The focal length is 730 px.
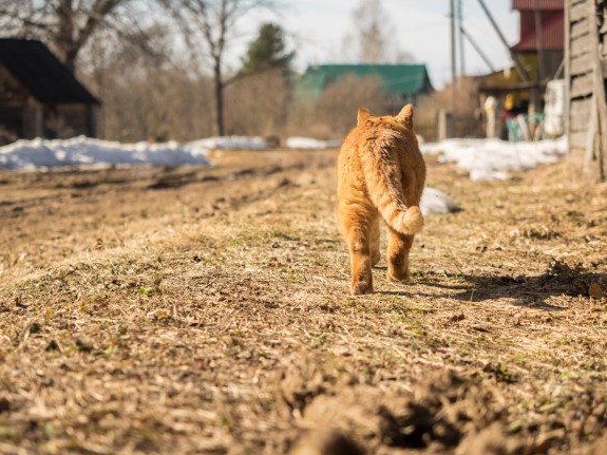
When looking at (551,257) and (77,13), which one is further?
(77,13)

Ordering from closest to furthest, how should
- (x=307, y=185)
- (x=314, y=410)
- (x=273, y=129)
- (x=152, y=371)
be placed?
(x=314, y=410), (x=152, y=371), (x=307, y=185), (x=273, y=129)

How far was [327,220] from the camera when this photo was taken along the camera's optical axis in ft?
27.2

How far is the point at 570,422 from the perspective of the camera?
275 centimetres

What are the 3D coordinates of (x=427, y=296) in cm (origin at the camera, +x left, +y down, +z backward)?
(-82, 45, -482)

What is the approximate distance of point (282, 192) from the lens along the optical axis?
40.5ft

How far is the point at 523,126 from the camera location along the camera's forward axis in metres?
24.3

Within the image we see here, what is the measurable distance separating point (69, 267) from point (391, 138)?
2.78 meters

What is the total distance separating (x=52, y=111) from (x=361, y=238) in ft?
98.2

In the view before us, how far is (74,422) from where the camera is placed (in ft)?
8.15

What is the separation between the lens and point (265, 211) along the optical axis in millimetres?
9318

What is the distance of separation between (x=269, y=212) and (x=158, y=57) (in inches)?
975

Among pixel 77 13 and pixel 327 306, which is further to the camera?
pixel 77 13

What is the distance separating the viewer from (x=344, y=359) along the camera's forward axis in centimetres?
332

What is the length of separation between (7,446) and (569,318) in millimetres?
3336

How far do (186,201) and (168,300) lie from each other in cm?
780

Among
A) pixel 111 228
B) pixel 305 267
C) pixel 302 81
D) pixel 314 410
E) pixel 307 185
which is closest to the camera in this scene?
pixel 314 410

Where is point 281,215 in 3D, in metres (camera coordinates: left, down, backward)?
(0.27, -0.14, -8.76)

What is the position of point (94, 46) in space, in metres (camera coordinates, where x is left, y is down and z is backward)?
(9.71, -8.39, -33.79)

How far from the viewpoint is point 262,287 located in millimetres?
4858

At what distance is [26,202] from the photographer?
12.4 meters

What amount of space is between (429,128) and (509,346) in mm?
31549
